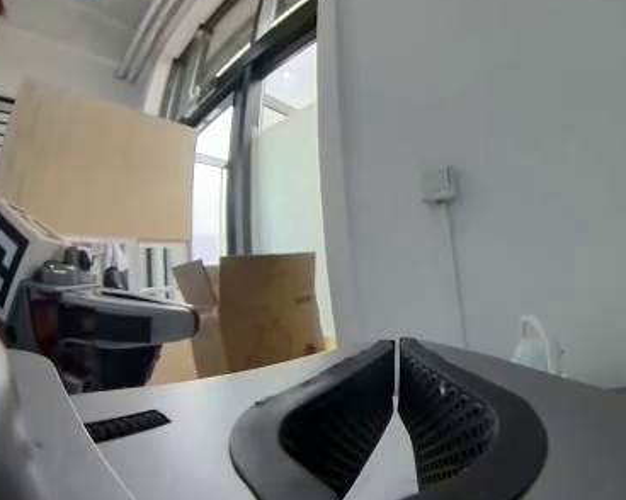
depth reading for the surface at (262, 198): 1.647 m
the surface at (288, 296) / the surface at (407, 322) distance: 0.374 m
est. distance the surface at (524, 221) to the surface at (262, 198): 1.477 m
